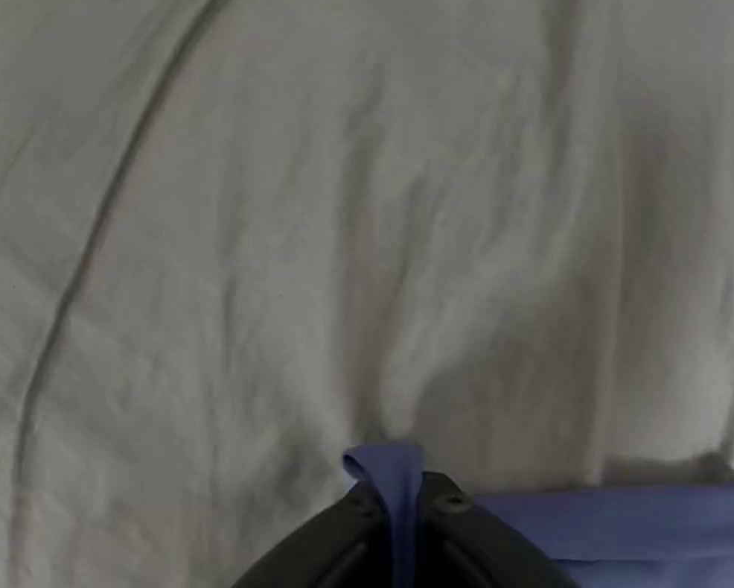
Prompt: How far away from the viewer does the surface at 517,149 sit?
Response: 105 millimetres

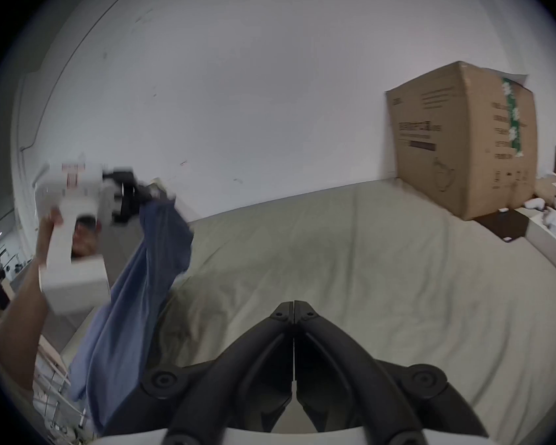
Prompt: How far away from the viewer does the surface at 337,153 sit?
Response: 934 millimetres

